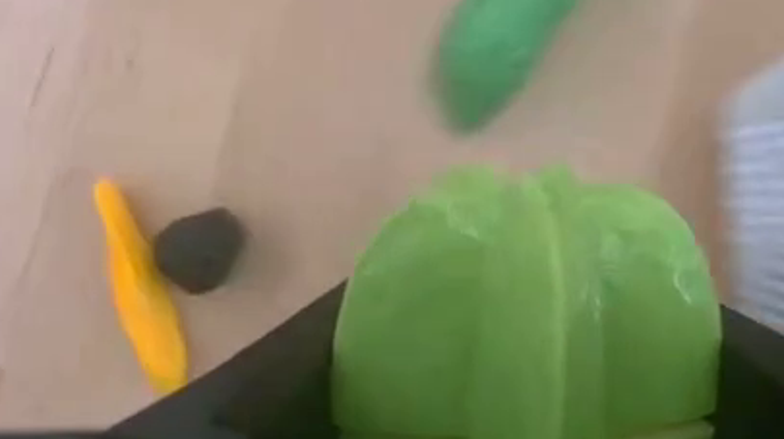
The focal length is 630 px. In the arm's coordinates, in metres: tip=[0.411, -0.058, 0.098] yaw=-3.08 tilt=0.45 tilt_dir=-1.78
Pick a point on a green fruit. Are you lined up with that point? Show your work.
Green fruit: pixel (527, 331)
Where the gripper would land: (505, 325)
Offset right in the picture ≈ -0.006 m, ignoring height (the point only appears right of the landing spot because of the viewpoint)
Offset up in the picture ≈ 0.003 m
Picture right, in the arm's axes = (cos(yaw), sin(yaw)) = (cos(-3.08), sin(-3.08)) = (-0.998, -0.062)
Picture up, in the arm's axes = (-sin(yaw), cos(yaw)) = (0.062, -0.998)
Move = offset right × picture right + offset up × picture up = -0.006 × (-0.998, -0.062) + 0.003 × (0.062, -0.998) = (0.006, -0.003) m
Target = tip + move = (0.411, -0.058) + (0.006, -0.003) = (0.417, -0.061) m
Distance to move = √(0.006² + (-0.003)²) = 0.007 m
Lined up (within 0.02 m)? 0.007 < 0.02, so yes
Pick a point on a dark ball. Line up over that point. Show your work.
Dark ball: pixel (200, 242)
Where the gripper would land: (505, 325)
Offset right in the picture ≈ -0.072 m
Offset up in the picture ≈ 0.017 m
Picture right, in the arm's axes = (cos(yaw), sin(yaw)) = (cos(-3.08), sin(-3.08)) = (-0.998, -0.062)
Picture up, in the arm's axes = (-sin(yaw), cos(yaw)) = (0.062, -0.998)
Move = offset right × picture right + offset up × picture up = -0.072 × (-0.998, -0.062) + 0.017 × (0.062, -0.998) = (0.073, -0.013) m
Target = tip + move = (0.411, -0.058) + (0.073, -0.013) = (0.484, -0.071) m
Distance to move = √(0.073² + (-0.013)²) = 0.074 m
Already lined up (within 0.02 m)? 0.074 ≥ 0.02, so no
